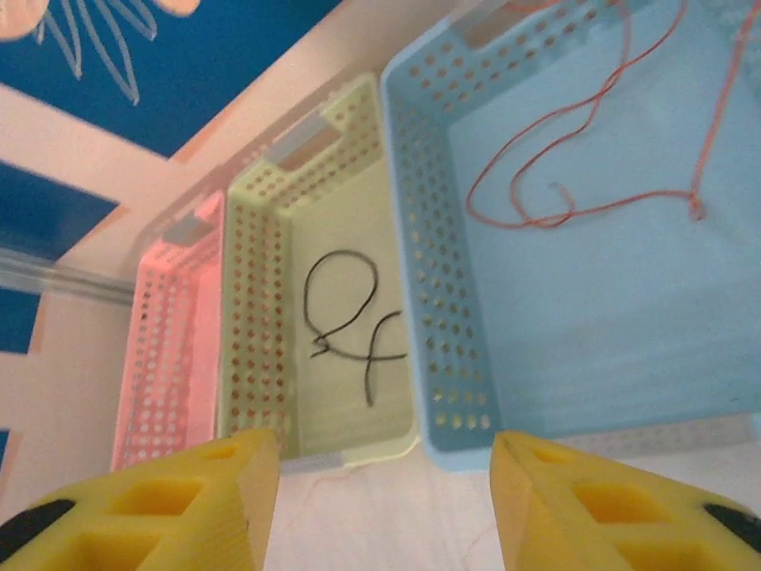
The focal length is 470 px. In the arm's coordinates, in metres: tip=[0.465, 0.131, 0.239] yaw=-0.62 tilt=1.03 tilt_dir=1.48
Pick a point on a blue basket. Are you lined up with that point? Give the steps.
Blue basket: pixel (434, 297)
Going straight down, the gripper lands at: (649, 461)
Error right in the image ~ -0.095 m
Error up in the image ~ 0.098 m
Image right, in the arm's axes = (cos(yaw), sin(yaw)) = (cos(-0.62), sin(-0.62)) = (0.814, -0.581)
Image up, in the arm's axes = (-sin(yaw), cos(yaw)) = (0.581, 0.814)
Move = error right * image right + error up * image up = -0.095 * (0.814, -0.581) + 0.098 * (0.581, 0.814) = (-0.020, 0.135) m
New position = tip + move = (0.465, 0.131) + (-0.020, 0.135) = (0.445, 0.266) m
Distance to move = sqrt((-0.020)**2 + 0.135**2) = 0.136 m
Lined up (within 0.02 m)? 0.136 >= 0.02, so no
